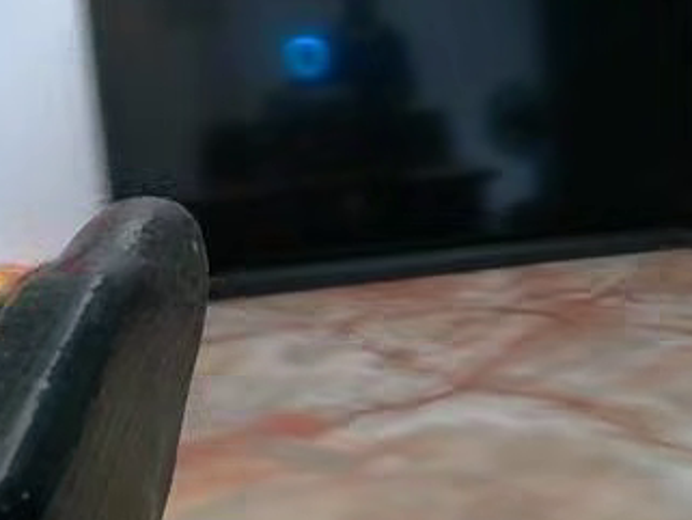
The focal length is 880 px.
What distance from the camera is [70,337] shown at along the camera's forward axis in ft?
0.230

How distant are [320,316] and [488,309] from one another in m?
0.155

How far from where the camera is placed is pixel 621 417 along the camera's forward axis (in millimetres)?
508

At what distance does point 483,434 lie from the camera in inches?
19.97

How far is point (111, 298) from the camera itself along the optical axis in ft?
0.247

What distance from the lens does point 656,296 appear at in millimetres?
753

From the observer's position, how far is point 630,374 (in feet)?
1.869

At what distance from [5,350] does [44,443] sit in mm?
11

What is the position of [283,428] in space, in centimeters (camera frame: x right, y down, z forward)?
(-3.8, 10.2, 55.0)

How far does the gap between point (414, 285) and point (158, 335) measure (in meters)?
0.801

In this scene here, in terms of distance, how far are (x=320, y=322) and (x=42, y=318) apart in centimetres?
73.0

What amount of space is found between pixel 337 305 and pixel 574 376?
319 mm

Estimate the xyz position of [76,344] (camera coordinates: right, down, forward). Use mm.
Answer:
(-21, 6, 70)

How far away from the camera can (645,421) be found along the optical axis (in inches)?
19.61

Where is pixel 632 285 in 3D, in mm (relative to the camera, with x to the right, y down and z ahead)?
(263, 23, 794)

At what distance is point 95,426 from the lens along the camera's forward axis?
0.221ft

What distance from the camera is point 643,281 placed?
0.805 metres
